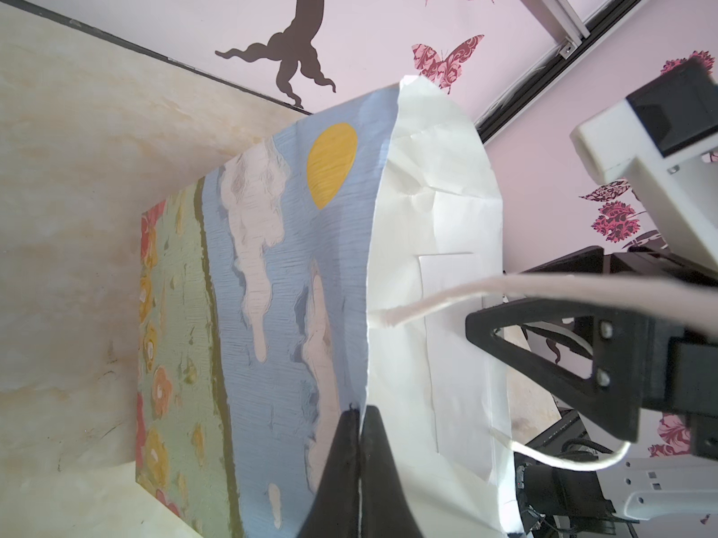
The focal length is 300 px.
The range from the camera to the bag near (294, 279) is 122 mm.
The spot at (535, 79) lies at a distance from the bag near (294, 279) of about 993 mm.
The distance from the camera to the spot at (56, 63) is 381 mm.
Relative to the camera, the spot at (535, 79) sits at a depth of 817 mm.
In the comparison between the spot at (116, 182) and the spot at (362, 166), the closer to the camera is the spot at (362, 166).
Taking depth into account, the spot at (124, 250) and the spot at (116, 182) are 90 mm apart.
